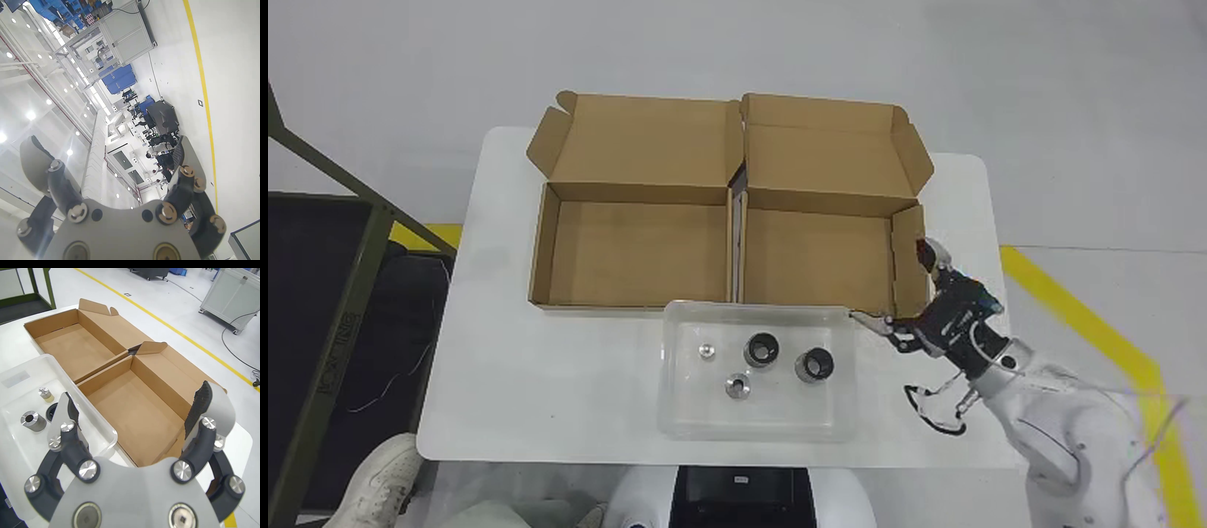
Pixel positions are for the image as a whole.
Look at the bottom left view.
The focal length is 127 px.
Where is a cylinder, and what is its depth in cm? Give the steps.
Pixel: (33, 421)
Endpoints: (22, 415), (44, 427)
Apparent span = √((44 - 22)² + (427 - 415)²) = 25 px
True span ≈ 5.8 cm
Distance from the camera = focal length × true span / apparent span = 127 × 5.8 / 25 = 29.5 cm
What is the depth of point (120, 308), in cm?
195.0
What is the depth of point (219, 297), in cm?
240.7
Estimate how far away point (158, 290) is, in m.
2.974
